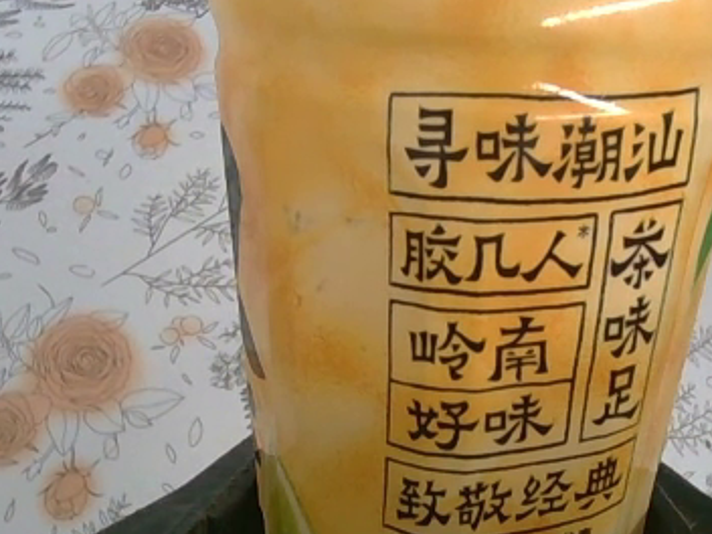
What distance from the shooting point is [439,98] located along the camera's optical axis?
6.7 cm

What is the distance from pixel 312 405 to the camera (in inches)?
3.30

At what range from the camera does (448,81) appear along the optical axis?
0.07 m

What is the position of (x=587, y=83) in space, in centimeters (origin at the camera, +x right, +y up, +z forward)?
(2.0, 1.5, 6.7)

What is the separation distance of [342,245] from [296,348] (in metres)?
0.01

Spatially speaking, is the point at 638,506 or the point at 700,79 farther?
the point at 638,506

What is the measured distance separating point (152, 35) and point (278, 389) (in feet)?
1.26

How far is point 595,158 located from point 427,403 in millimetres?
28

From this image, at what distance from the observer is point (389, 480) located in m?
0.08

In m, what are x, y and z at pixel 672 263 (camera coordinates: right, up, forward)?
(0.032, 0.000, 0.078)

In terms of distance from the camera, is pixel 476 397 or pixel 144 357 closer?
pixel 476 397

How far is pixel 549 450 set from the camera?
8.0 cm

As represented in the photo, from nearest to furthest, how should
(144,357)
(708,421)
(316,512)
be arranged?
(316,512)
(144,357)
(708,421)

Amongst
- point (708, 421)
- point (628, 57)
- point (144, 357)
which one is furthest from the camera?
point (708, 421)

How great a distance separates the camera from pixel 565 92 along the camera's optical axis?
0.07 meters

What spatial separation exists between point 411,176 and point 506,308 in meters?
0.01

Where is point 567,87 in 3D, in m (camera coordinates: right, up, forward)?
(0.018, 0.015, 0.066)

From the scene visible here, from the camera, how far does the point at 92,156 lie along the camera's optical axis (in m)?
0.40

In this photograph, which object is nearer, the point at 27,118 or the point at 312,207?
the point at 312,207

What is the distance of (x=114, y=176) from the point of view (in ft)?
1.30

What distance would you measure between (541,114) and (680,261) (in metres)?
0.02

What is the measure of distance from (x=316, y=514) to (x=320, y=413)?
14mm

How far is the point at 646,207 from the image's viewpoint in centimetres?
7.3
